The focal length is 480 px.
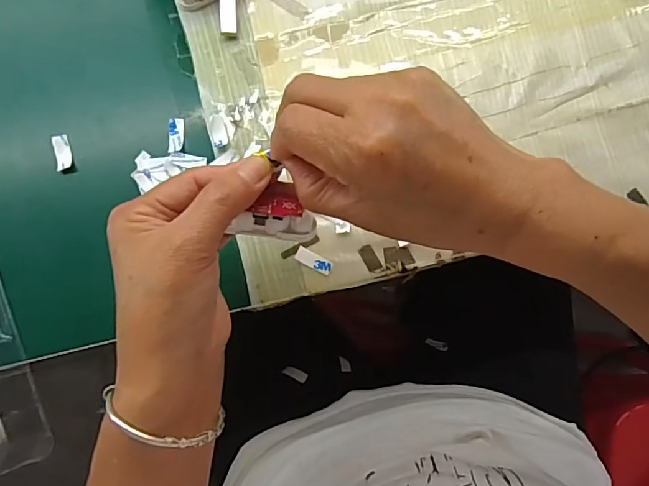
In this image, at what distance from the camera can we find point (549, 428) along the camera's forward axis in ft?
1.359

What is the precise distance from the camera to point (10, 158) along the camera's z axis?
36.7 cm

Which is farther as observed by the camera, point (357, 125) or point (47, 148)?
point (47, 148)

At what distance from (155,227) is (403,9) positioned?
0.258m

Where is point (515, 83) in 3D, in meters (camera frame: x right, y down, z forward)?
(0.150, -0.125, 0.356)

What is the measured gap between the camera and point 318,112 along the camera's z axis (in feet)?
0.675

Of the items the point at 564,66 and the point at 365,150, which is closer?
the point at 365,150

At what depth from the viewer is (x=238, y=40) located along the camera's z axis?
369mm

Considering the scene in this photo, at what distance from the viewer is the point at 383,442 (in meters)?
0.380

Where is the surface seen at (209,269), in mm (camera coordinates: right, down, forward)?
(-56, 13, 245)

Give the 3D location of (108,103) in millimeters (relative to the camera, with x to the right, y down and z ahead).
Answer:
(-158, -104, 373)

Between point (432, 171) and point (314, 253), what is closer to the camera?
point (432, 171)

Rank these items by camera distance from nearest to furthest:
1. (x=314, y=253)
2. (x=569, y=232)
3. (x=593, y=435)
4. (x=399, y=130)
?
(x=399, y=130) < (x=569, y=232) < (x=314, y=253) < (x=593, y=435)

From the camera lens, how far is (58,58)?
1.238 ft

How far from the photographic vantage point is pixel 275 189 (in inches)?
10.55

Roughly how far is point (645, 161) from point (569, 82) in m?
0.086

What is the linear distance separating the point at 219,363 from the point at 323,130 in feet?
0.490

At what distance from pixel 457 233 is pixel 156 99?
0.854 ft

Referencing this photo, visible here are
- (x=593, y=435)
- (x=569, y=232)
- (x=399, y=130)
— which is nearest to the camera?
(x=399, y=130)

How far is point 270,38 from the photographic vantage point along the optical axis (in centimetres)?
36.9

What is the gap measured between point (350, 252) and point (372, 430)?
163 mm

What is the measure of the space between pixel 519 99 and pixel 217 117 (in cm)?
23.0

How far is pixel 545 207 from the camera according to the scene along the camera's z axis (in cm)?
20.9
